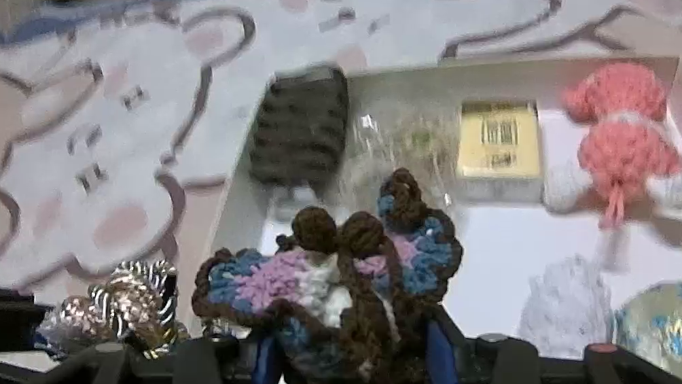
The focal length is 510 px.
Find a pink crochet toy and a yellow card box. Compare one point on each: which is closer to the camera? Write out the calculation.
Pink crochet toy: at (626, 156), depth ~ 26.5 cm
Yellow card box: at (498, 132), depth ~ 32.0 cm
Compare the depths: 26.5 < 32.0
Closer: pink crochet toy
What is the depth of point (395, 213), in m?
0.140
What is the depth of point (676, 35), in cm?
36.4
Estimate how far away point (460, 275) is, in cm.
29.0
